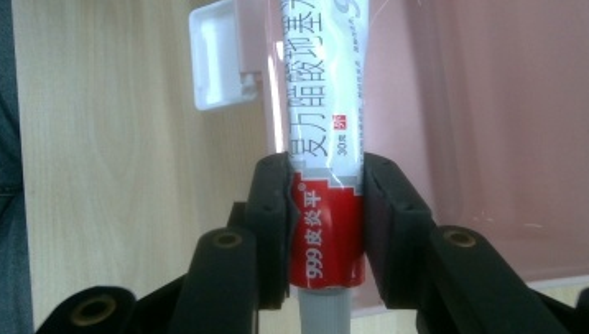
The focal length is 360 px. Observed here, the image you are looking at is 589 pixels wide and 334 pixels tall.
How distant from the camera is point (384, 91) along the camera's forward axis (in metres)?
0.266

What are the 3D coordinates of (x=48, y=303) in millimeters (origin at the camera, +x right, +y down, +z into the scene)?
(-166, 92, 240)

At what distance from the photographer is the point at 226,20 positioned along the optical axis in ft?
0.496

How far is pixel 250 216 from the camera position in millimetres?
70

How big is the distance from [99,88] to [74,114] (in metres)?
0.025

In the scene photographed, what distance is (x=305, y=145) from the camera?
0.258 ft

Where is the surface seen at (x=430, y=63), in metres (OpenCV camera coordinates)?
(0.103, -0.079, 0.271)

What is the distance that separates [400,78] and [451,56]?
0.040 m

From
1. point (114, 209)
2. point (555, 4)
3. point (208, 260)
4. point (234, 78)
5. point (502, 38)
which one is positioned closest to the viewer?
point (208, 260)

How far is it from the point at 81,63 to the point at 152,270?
0.502 ft

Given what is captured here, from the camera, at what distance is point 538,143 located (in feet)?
0.683

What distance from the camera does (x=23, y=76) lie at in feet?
0.791

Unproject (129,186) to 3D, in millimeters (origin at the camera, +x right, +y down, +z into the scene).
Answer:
(-115, 14, 247)

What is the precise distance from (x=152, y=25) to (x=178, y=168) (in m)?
0.105

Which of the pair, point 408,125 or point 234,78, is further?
point 408,125

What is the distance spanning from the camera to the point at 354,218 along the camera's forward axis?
0.082m

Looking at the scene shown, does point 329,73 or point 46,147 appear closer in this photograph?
point 329,73

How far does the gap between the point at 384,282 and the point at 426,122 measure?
0.715ft

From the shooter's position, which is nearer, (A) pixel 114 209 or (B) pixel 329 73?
(B) pixel 329 73

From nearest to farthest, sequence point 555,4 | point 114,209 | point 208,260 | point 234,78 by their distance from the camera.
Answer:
point 208,260
point 234,78
point 555,4
point 114,209

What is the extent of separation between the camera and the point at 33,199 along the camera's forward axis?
24.0 centimetres

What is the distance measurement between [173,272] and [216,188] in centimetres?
6.5

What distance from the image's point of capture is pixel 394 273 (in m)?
0.073
